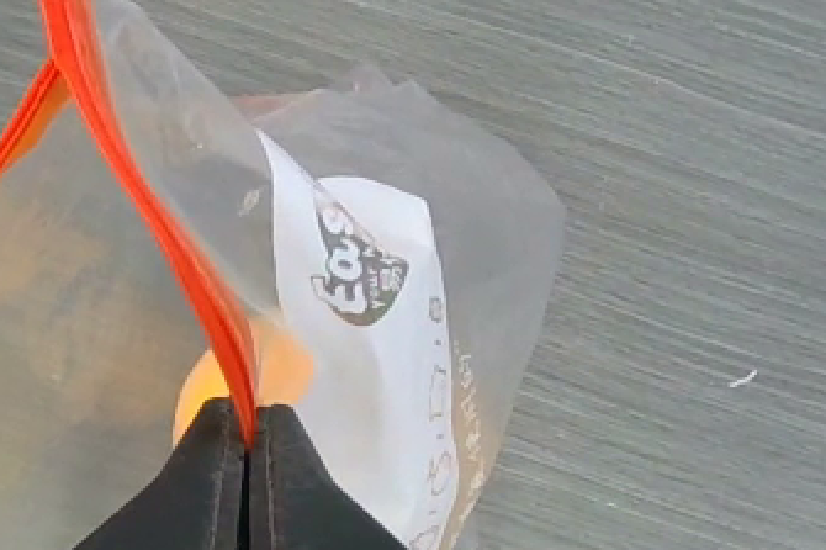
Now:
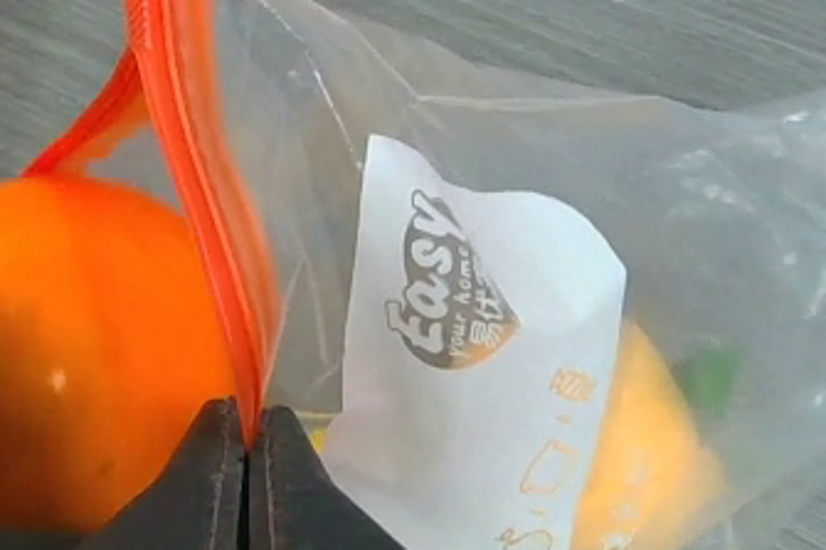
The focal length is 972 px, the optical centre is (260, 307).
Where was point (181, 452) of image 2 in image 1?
on the gripper
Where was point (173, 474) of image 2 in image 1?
on the gripper
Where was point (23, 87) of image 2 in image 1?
out of view
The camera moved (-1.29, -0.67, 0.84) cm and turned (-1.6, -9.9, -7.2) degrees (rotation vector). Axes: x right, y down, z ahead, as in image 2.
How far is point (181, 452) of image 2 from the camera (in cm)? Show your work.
In image 1: it moves with the camera, so can't triangulate
Estimated depth ≈ 12.0 cm
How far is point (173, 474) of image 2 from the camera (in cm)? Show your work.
In image 1: it moves with the camera, so can't triangulate
Estimated depth ≈ 11.2 cm
